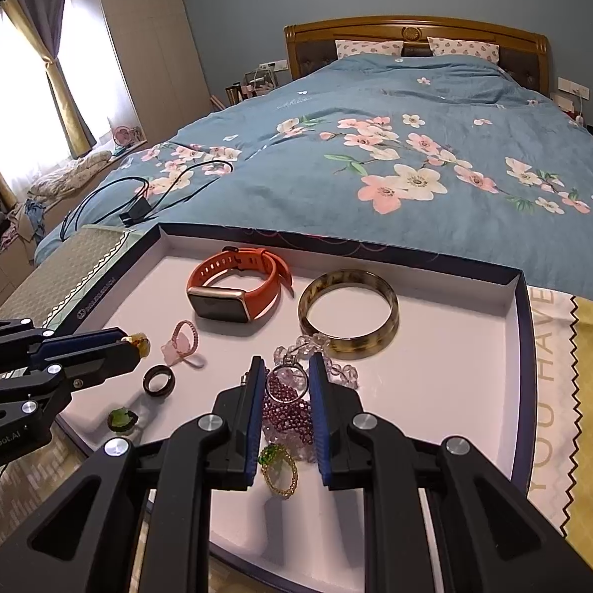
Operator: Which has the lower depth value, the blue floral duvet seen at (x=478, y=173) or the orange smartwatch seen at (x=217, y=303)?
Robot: The orange smartwatch, by the look of it.
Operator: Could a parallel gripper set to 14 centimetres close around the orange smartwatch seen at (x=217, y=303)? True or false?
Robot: true
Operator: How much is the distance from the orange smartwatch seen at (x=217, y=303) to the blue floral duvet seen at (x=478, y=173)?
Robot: Straight line: 52.0 centimetres.
